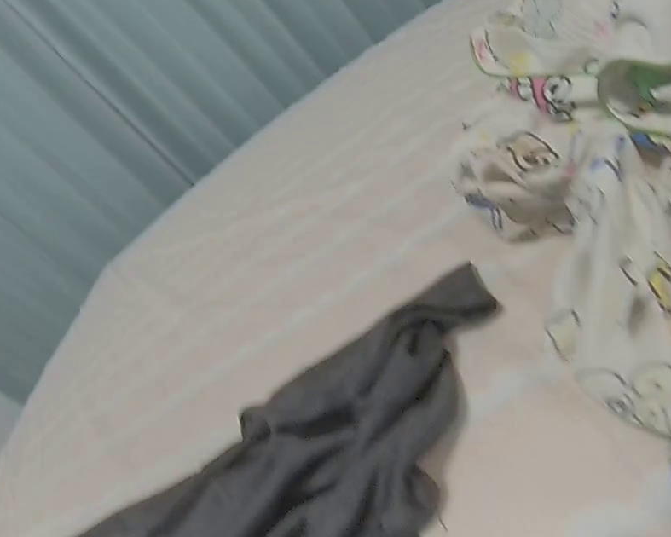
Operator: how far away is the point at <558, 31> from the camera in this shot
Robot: Roughly 19.6 centimetres.
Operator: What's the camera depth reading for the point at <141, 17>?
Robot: Looks like 126.7 centimetres.
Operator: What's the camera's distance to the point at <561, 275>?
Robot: About 16.2 centimetres from the camera.
